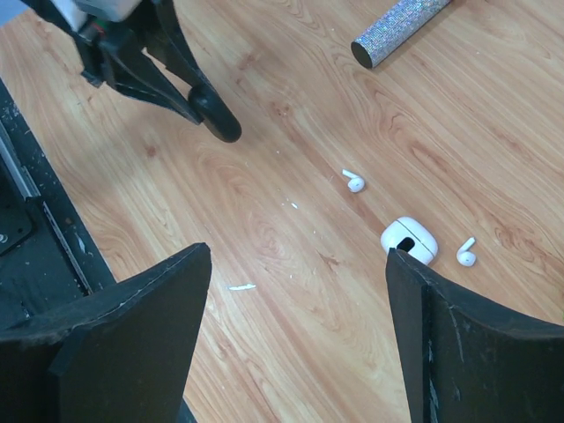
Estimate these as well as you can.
what is distance between the spot at pixel (174, 335) and the spot at pixel (380, 199)
Give it in cm. Just the number.
33.0

Guess how far the spot at pixel (542, 119) is from the lens. Give it in cm. Just the number.
39.7

How far does the spot at pixel (317, 368) lie from the point of view of this shot in cm? Just the number.
37.3

Verify: the spot at pixel (380, 199) has smaller depth from the camera than the spot at pixel (174, 335). (yes/no)
No.

Quick check: how far is the spot at pixel (304, 201) from the spot at pixel (408, 77) in cm? Just the number.
19.8

I want to know how far the spot at pixel (304, 201) is from the camera. Give it in cm. Just the number.
42.5

